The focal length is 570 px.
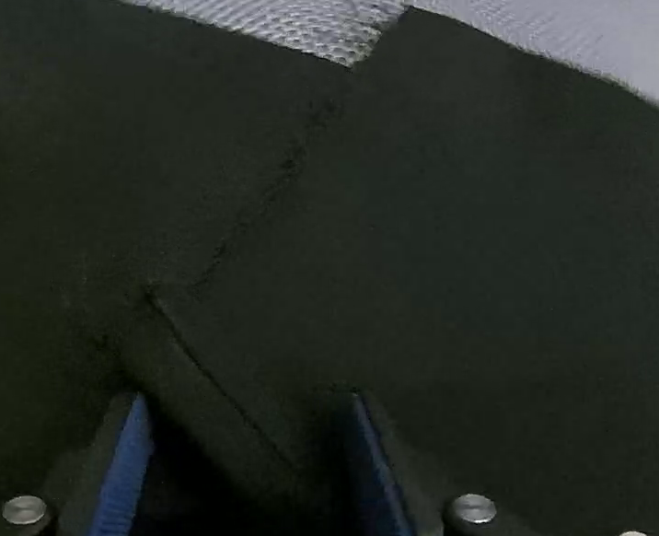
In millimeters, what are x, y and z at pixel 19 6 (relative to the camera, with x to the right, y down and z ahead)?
(-125, -109, 192)

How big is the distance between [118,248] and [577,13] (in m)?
0.267

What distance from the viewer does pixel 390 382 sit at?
0.459 feet

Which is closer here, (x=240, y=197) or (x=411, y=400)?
(x=411, y=400)

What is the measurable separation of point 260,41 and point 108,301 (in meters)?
0.118

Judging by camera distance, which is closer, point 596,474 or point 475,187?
point 596,474

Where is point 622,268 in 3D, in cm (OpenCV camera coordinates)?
(9.3, 0.1, 16.3)

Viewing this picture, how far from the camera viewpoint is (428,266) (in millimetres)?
161

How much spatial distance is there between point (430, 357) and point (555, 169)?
0.082m

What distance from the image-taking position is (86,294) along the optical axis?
143 mm

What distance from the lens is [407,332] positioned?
149 mm

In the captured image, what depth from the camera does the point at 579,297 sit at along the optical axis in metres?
0.158

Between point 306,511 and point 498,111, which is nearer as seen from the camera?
point 306,511

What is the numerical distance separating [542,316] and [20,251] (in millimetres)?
151

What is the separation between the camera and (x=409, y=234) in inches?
6.50

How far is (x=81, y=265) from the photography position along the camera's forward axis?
14.7 cm

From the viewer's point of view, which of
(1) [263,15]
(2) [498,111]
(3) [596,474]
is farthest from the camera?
(1) [263,15]

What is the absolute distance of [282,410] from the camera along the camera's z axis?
129 millimetres

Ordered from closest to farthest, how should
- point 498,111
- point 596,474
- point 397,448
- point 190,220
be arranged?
point 397,448 → point 596,474 → point 190,220 → point 498,111

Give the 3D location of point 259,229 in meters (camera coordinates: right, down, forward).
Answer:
(-0.020, -0.011, 0.162)

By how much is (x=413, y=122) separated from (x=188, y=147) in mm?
76

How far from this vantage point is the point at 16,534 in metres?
0.066

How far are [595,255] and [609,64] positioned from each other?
0.479ft
